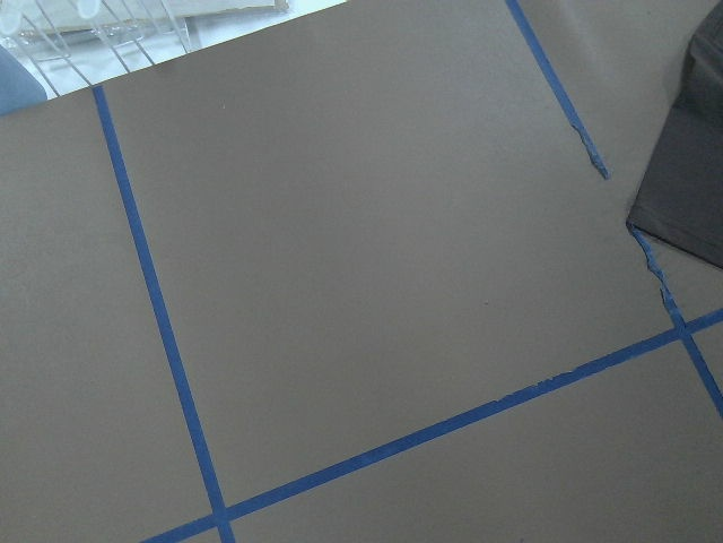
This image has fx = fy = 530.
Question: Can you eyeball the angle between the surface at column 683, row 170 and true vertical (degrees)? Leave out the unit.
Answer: 90

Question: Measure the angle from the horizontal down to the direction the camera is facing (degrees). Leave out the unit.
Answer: 76

